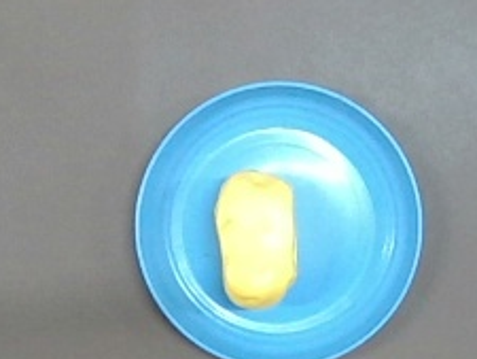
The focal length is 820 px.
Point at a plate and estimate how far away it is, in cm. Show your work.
Pixel: (357, 217)
Opposite edges: (134, 226), (422, 226)
Size in the image = 422 - 134 = 288 px
Actual size ≈ 20.0 cm
Distance = focal length · actual size / size in the image = 820 · 20.0 / 288 = 56.9 cm
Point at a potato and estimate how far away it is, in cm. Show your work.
Pixel: (257, 243)
Opposite edges: (251, 170), (261, 308)
Size in the image = √((261 - 251)² + (308 - 170)²) = 138 px
Actual size ≈ 9.2 cm
Distance = focal length · actual size / size in the image = 820 · 9.2 / 138 = 54.7 cm
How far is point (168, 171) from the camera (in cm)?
56.8
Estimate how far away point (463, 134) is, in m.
0.57
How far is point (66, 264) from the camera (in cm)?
59.1
